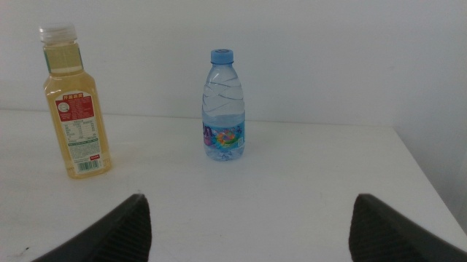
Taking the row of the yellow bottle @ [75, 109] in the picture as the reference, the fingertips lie below it.
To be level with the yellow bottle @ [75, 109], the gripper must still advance 302 millimetres.
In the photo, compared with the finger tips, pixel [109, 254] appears lower.
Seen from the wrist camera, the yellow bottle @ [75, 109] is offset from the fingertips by 208 millimetres left.
